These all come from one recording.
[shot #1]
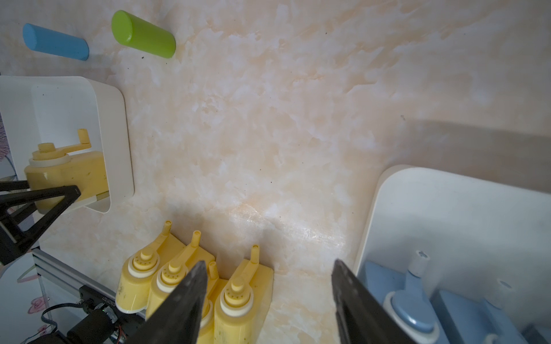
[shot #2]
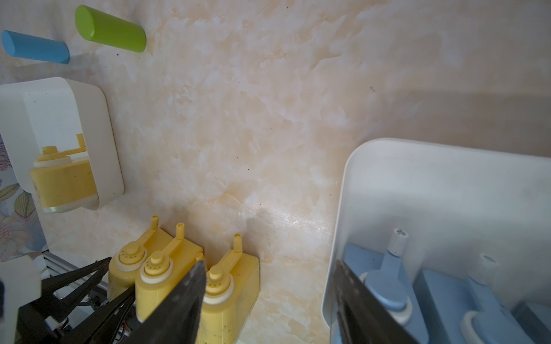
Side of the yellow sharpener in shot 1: left.
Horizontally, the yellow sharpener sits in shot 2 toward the left.
